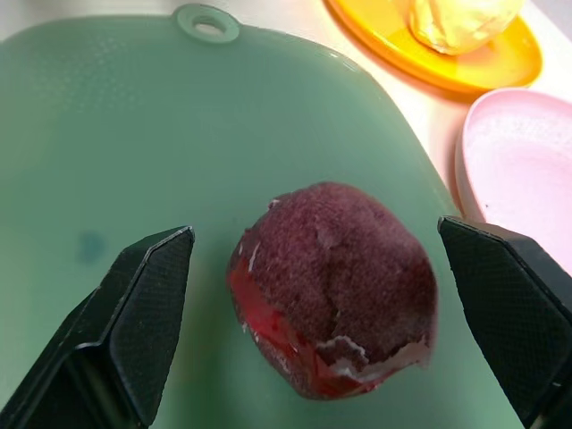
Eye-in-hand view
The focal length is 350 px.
**how far is the spot at pixel <138, 59> from the dark red ball @ <334, 287> in real life
A rough figure will do. Answer in a sentence.**
It's about 153 mm.

**What depth would a depth sensor at the camera report for the spot at pixel <138, 59>? A rough figure will do. Answer in a sentence.**
The spot at pixel <138, 59> sits about 175 mm away.

**Work out whether the spot at pixel <476, 165> or the spot at pixel <359, 217> is the more distant one. Tell me briefly.**
Probably the spot at pixel <476, 165>.

**depth from camera for the dark red ball @ <334, 287>
A rough figure will do. Tell me briefly.**
Roughly 89 mm from the viewpoint.

**Of the spot at pixel <396, 307> and the spot at pixel <50, 34>, which lies nearer to the camera? Answer in a sentence.**
That's the spot at pixel <396, 307>.

**Report the depth value at the spot at pixel <136, 105>. A rough figure will do. Answer in a sentence.**
I'd estimate 159 mm.

**Estimate, in the real 3D scene, the distance from the spot at pixel <119, 85> to the spot at pixel <50, 34>. A rough figure will do. Tell me briefly.**
Close to 42 mm.

**For this image, is the spot at pixel <119, 85> less than 300 mm away from the camera? (yes/no)**
Yes

